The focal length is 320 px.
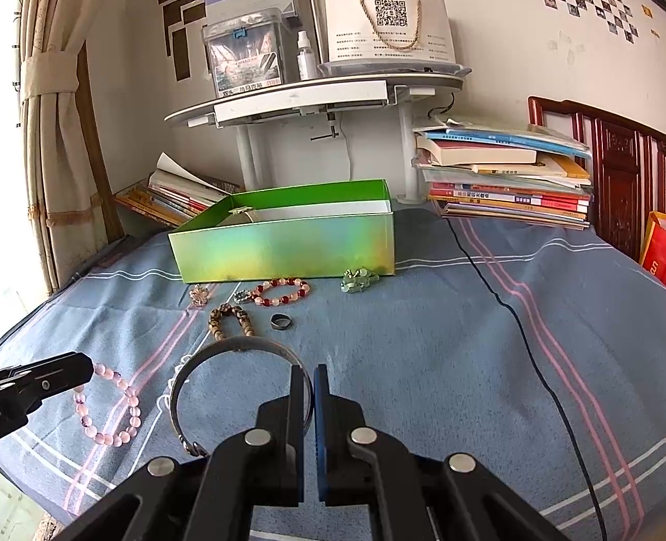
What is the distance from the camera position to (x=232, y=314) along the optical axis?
1.040 ft

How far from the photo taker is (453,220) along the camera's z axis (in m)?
0.491

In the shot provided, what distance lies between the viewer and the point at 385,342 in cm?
25.6

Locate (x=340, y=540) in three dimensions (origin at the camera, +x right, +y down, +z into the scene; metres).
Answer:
(0.007, 0.133, 0.114)

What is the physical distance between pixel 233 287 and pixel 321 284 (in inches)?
4.37

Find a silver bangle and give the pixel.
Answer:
[233, 345]

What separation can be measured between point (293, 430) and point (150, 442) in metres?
0.165

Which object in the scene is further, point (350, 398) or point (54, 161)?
point (54, 161)

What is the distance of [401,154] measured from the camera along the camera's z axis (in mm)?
673

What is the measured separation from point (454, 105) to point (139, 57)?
800mm

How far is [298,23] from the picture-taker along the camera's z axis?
47.6cm

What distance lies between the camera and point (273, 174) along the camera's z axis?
728mm

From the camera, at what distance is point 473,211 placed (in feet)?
1.614

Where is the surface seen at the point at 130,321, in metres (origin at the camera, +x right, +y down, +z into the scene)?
(-0.240, 0.057, 0.318)

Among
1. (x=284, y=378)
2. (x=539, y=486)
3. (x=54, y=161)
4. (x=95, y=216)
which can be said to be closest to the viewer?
(x=539, y=486)

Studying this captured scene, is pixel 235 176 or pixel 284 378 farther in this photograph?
pixel 235 176

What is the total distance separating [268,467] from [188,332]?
0.859 feet

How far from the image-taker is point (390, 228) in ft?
1.090
